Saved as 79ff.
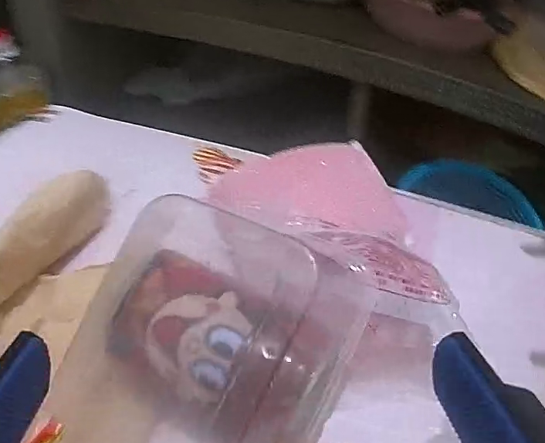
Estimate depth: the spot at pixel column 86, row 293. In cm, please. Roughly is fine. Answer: 24
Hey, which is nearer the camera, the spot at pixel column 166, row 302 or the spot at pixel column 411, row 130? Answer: spot at pixel column 166, row 302
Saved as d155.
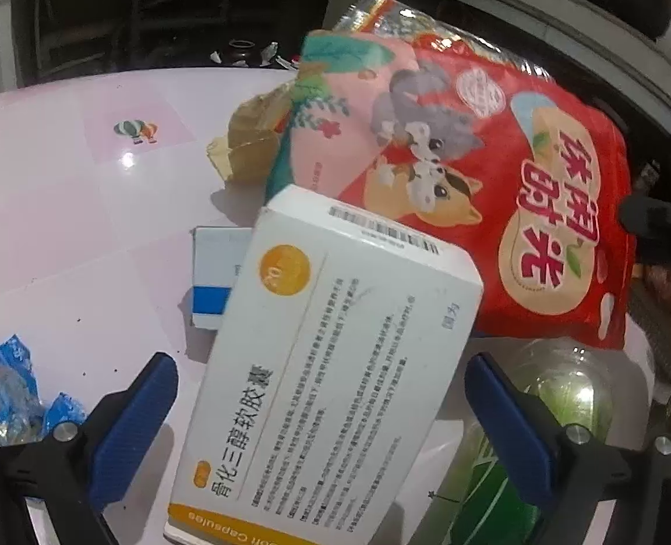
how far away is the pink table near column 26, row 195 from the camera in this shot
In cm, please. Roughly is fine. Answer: 16
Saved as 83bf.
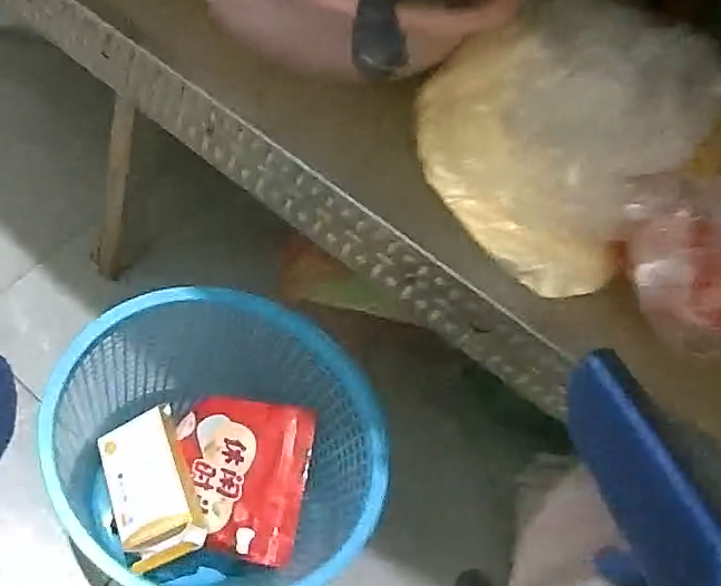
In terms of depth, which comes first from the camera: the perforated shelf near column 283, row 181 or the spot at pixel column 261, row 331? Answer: perforated shelf near column 283, row 181
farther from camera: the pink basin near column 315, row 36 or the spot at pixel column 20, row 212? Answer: spot at pixel column 20, row 212
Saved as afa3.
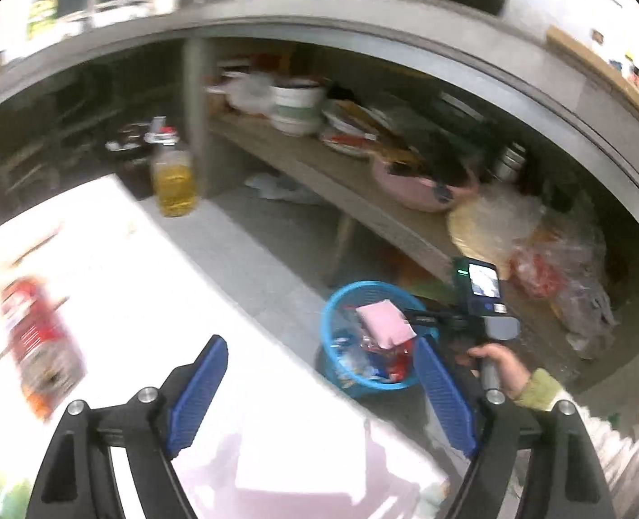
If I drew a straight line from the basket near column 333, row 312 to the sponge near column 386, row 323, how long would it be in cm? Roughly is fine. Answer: 13
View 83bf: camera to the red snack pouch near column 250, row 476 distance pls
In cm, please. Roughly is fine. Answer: 54
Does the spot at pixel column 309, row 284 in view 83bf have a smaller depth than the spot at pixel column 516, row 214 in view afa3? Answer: No.
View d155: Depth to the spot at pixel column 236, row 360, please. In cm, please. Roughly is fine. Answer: 9
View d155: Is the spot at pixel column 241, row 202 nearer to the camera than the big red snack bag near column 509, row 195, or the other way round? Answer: big red snack bag near column 509, row 195
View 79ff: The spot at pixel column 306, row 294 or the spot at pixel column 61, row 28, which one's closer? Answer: spot at pixel column 306, row 294
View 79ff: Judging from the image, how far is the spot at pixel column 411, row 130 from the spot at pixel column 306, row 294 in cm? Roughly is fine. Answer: 91
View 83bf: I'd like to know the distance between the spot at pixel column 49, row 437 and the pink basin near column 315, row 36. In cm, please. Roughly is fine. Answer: 32
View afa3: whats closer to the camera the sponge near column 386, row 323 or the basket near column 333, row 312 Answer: sponge
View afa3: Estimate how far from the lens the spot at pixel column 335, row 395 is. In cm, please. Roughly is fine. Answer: 19
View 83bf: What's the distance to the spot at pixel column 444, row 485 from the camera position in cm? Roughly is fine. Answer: 75
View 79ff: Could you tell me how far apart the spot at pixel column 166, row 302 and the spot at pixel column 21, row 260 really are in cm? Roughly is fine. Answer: 10
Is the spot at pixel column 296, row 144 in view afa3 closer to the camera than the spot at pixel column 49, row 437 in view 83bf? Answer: No.
